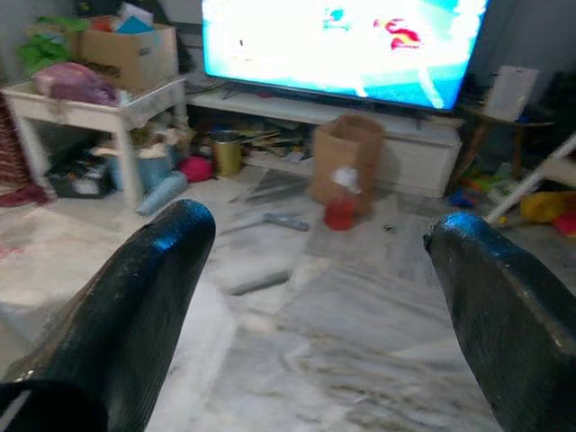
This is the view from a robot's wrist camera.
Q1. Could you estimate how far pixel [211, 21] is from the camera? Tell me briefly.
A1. 1.59 metres, roughly.

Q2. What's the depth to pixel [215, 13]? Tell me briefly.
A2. Somewhere near 1.57 metres.

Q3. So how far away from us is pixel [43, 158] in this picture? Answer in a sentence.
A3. I'd estimate 1.42 metres.

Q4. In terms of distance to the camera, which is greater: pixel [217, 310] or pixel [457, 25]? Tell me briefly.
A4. Pixel [457, 25], I'd say.

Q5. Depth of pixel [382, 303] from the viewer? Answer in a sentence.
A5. That's 1.09 metres.

